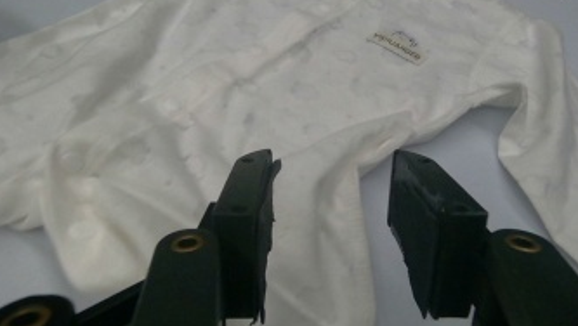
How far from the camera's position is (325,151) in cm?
19.8

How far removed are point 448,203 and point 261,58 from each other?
19.0cm

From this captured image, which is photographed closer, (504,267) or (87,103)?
(504,267)

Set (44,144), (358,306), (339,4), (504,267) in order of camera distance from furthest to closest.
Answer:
(339,4) > (44,144) > (358,306) > (504,267)

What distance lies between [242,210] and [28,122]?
183mm

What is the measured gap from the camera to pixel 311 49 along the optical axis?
24.9 cm

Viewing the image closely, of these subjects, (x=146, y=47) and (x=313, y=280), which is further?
(x=146, y=47)

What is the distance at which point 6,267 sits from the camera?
16.2cm

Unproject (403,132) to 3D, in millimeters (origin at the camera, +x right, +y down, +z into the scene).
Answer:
(64, -17, 208)

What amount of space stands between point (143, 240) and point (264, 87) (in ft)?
0.37

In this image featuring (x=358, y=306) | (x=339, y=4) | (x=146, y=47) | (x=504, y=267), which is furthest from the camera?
(x=339, y=4)

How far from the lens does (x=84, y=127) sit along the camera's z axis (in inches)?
7.65

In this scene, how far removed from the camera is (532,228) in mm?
178

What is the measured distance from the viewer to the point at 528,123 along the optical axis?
0.714 feet

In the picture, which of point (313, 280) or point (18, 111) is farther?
point (18, 111)

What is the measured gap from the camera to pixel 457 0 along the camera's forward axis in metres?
0.30

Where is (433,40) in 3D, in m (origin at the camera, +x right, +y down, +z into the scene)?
(0.101, -0.086, 0.260)

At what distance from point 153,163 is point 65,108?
68 millimetres

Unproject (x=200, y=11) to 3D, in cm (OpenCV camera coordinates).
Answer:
(-6.4, -11.0, 27.3)

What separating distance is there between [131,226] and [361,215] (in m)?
0.10

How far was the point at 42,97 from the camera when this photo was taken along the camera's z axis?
0.709ft

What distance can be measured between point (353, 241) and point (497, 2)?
0.25 m

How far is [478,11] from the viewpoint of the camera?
0.29 meters
